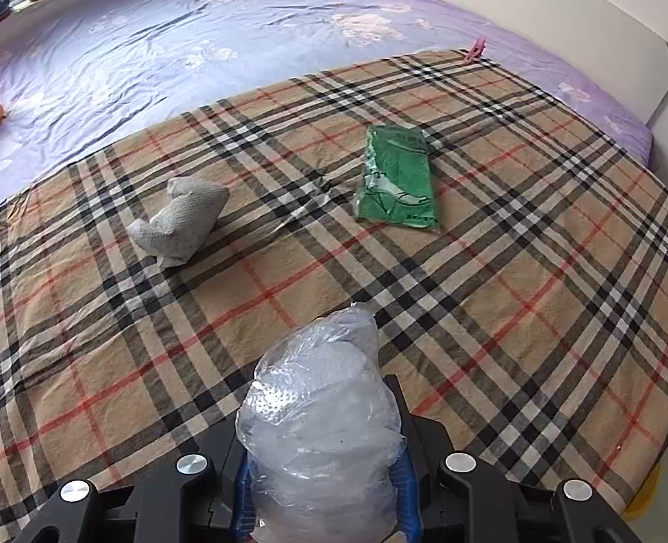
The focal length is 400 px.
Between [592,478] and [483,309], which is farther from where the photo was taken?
[483,309]

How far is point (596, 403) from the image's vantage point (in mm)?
155

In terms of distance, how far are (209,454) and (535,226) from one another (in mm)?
222

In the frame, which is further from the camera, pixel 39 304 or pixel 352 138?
pixel 352 138

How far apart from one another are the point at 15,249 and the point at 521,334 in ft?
1.024

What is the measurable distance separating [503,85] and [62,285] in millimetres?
416

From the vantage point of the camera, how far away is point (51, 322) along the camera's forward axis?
0.172 m

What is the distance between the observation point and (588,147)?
0.952ft

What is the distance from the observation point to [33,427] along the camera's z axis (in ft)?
0.453

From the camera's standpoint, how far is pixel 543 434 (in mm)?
147

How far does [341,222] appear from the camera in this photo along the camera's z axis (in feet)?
0.708

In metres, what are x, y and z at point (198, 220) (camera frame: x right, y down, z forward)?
(-0.067, -0.026, 0.189)

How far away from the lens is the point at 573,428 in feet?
0.486

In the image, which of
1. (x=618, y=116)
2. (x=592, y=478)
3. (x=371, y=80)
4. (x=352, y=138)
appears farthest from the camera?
(x=618, y=116)

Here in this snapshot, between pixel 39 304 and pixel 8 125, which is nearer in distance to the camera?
pixel 39 304

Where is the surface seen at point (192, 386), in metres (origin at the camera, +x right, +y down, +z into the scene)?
(-0.061, 0.049, 0.158)

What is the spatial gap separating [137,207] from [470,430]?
223 mm

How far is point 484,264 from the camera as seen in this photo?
0.202 m

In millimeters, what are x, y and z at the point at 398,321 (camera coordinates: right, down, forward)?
(30, 23, 181)

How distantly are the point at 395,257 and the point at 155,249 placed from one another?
0.120m

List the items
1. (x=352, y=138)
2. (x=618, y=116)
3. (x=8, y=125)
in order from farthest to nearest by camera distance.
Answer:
(x=618, y=116) → (x=8, y=125) → (x=352, y=138)

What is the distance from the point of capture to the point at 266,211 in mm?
220

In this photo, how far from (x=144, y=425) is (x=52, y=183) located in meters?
0.215
